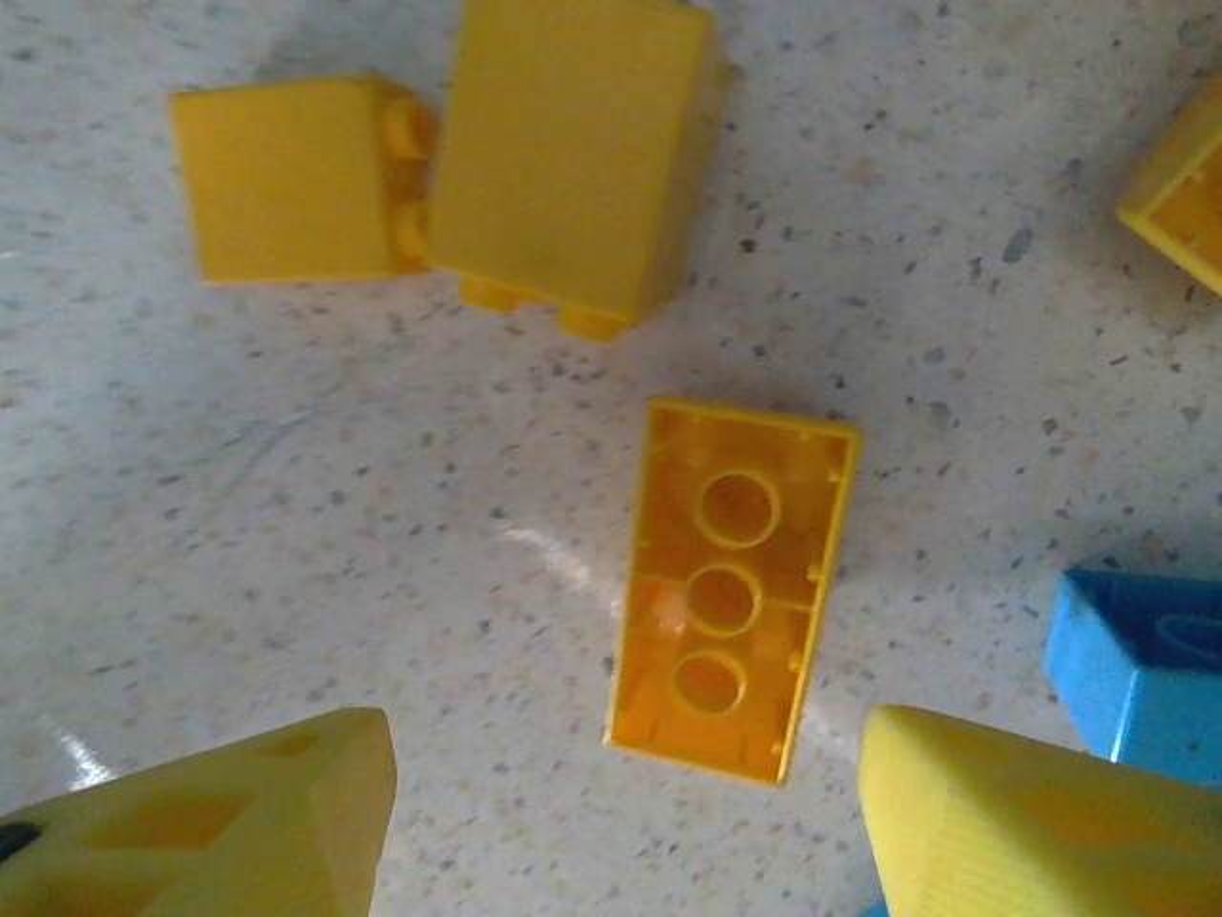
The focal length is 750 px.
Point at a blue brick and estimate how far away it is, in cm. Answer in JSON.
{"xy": [1135, 640], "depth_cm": 11.0}
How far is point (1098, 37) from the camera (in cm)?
10.5
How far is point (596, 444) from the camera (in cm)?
14.1
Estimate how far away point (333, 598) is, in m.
0.17
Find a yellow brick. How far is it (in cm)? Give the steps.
Location: (302, 172)
Opposite edges: (299, 83), (315, 279)
Apparent size = √((315 − 299)² + (279 − 83)²) = 197 px
Physical size ≈ 3.1 cm
Depth = focal length × physical size ÷ apparent size = 750 × 3.1 ÷ 197 = 11.8 cm
